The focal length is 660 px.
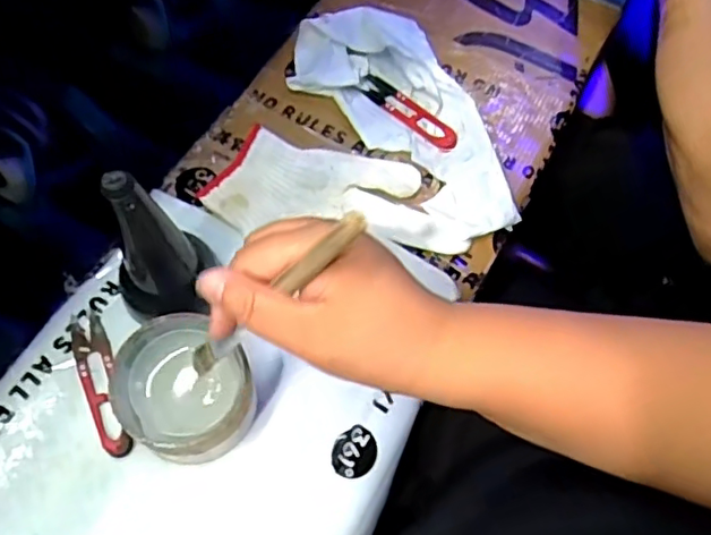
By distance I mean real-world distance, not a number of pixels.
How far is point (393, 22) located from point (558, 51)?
156mm

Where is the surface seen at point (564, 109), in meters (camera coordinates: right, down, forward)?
(0.181, -0.137, 0.574)

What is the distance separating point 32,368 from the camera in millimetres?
441

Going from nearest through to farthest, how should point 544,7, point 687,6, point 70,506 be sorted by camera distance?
point 70,506, point 687,6, point 544,7

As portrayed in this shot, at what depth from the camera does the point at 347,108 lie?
54.9 cm

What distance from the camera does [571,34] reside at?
61.4 centimetres

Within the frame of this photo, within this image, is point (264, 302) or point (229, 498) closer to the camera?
point (264, 302)

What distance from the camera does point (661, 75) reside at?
46.5cm

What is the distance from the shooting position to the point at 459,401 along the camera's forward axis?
1.016 feet

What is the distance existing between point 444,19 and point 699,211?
0.979 ft

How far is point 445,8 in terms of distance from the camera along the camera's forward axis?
2.038 ft

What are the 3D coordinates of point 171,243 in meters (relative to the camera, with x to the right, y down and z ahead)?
(-0.114, -0.015, 0.409)

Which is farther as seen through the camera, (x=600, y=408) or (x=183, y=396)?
(x=183, y=396)

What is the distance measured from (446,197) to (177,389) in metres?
0.247

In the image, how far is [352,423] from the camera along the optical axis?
43.9cm

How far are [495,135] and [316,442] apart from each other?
0.971 feet

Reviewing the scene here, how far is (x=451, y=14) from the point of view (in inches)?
24.34

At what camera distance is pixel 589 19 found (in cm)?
62.9

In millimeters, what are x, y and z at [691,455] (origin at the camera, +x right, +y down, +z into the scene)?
(146, 82, 288)

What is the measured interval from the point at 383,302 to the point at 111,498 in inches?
9.36

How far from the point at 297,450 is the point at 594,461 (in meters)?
0.195

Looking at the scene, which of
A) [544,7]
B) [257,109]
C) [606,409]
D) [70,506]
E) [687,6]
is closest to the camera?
[606,409]

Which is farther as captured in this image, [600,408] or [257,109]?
[257,109]
